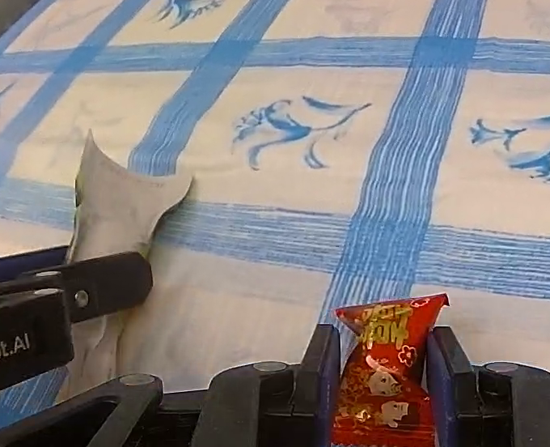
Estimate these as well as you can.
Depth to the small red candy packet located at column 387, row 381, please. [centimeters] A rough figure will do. Estimated at 13 centimeters.
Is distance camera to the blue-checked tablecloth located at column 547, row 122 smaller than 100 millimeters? no
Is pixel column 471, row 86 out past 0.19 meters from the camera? yes
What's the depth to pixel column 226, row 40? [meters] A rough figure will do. Its depth is about 0.32 meters.
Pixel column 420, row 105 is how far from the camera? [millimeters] It's 242 millimeters away.
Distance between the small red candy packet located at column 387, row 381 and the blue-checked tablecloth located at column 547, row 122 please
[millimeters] Straight line: 138 millimeters.
